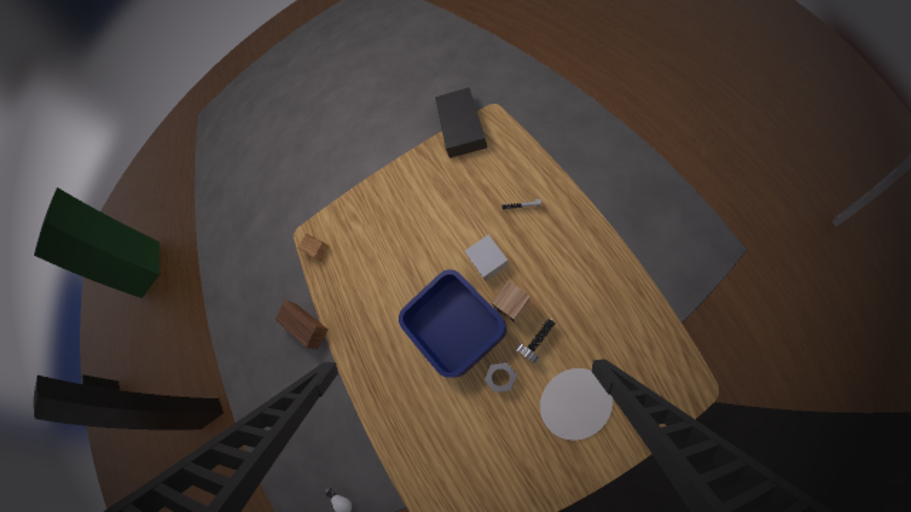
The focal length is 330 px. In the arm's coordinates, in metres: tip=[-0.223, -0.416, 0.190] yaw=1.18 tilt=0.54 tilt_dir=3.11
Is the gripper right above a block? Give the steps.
Block: pixel (511, 300)
Where the gripper would land: (509, 369)
Gap right in the picture ≈ 0.006 m
Gap up in the picture ≈ 0.076 m
Picture right, in the arm's axes = (cos(yaw), sin(yaw)) = (cos(1.18), sin(1.18)) = (0.381, 0.925)
Picture up, in the arm's axes = (-sin(yaw), cos(yaw)) = (-0.925, 0.381)
Move = gap right × picture right + gap up × picture up = 0.006 × (0.381, 0.925) + 0.076 × (-0.925, 0.381) = (-0.068, 0.035) m
New position = tip + move = (-0.223, -0.416) + (-0.068, 0.035) = (-0.291, -0.381) m
Distance to move = √((-0.068)² + 0.035²) = 0.076 m
Lined up (within 0.02 m)? 0.076 ≥ 0.02, so no
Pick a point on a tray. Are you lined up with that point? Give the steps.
Tray: pixel (451, 324)
Where the gripper would land: (509, 369)
Gap right in the picture ≈ -0.070 m
Gap up in the picture ≈ 0.057 m
Picture right, in the arm's axes = (cos(yaw), sin(yaw)) = (cos(1.18), sin(1.18)) = (0.381, 0.925)
Picture up, in the arm's axes = (-sin(yaw), cos(yaw)) = (-0.925, 0.381)
Move = gap right × picture right + gap up × picture up = -0.070 × (0.381, 0.925) + 0.057 × (-0.925, 0.381) = (-0.079, -0.043) m
New position = tip + move = (-0.223, -0.416) + (-0.079, -0.043) = (-0.302, -0.459) m
Distance to move = √((-0.079)² + (-0.043)²) = 0.090 m
Lined up (within 0.02 m)? 0.090 ≥ 0.02, so no
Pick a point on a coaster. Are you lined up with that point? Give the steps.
Coaster: pixel (575, 404)
Where the gripper would land: (509, 369)
Gap right in the picture ≈ 0.074 m
Gap up in the picture ≈ -0.046 m
Picture right, in the arm's axes = (cos(yaw), sin(yaw)) = (cos(1.18), sin(1.18)) = (0.381, 0.925)
Picture up, in the arm's axes = (-sin(yaw), cos(yaw)) = (-0.925, 0.381)
Move = gap right × picture right + gap up × picture up = 0.074 × (0.381, 0.925) + (-0.046) × (-0.925, 0.381) = (0.071, 0.051) m
New position = tip + move = (-0.223, -0.416) + (0.071, 0.051) = (-0.152, -0.365) m
Distance to move = √(0.071² + 0.051²) = 0.087 m
Lined up (within 0.02 m)? 0.087 ≥ 0.02, so no
